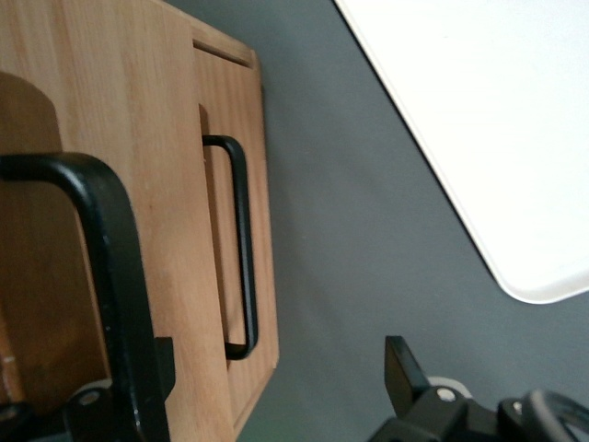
From the camera's viewpoint, the farther of pixel (312, 359) and pixel (432, 52) is pixel (312, 359).
Looking at pixel (358, 303) and pixel (39, 399), what sits nearer the lens is pixel (39, 399).
The camera sees pixel (477, 365) at a depth of 35.9 cm.
Measured from the camera, pixel (318, 237) is 37.4 cm away.
The camera sees pixel (316, 310) at a depth of 39.7 cm.
